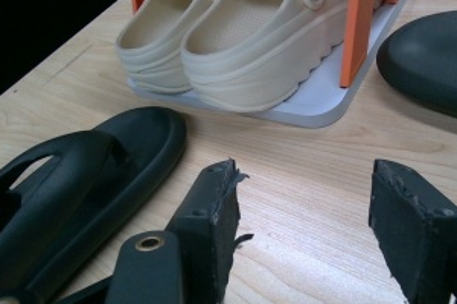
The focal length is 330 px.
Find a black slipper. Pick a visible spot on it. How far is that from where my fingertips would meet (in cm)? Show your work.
Where the fingertips would meet: pixel (304, 187), depth ≈ 11.2 cm
Black slipper: pixel (55, 218), depth ≈ 19.7 cm
Forward = object depth - fingertip depth = 19.7 - 11.2 = 8.5 cm
Right of the fingertips ≈ -14.2 cm
Down from the fingertips ≈ 2.3 cm
Straight-line distance = sqrt(forward^2 + right^2 + down^2) = sqrt(8.5^2 + (-14.2)^2 + 2.3^2) = 16.7 cm
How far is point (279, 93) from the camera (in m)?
0.239
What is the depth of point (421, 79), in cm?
20.2
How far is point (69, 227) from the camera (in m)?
0.219
